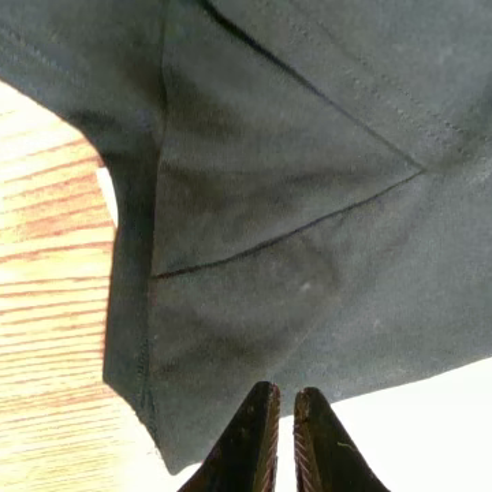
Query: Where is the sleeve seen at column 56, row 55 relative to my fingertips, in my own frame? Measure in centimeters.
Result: 8.0 cm left, then 6.5 cm up, then 9.5 cm forward
